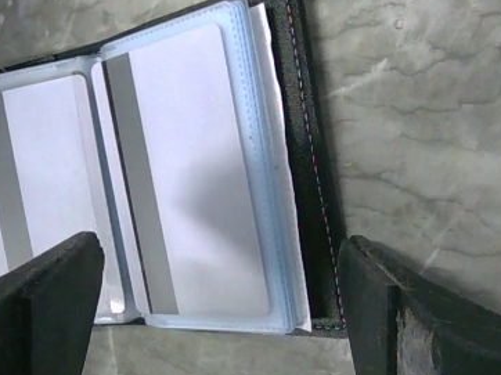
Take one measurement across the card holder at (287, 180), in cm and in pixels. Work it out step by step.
True span: about 9.5 cm
Opposite edges: (119, 34), (169, 325)
Apparent span = sqrt((169 - 119)^2 + (325 - 34)^2) = 295 px
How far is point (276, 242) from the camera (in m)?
0.153
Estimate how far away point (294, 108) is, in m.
0.149
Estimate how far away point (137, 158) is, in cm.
17.5
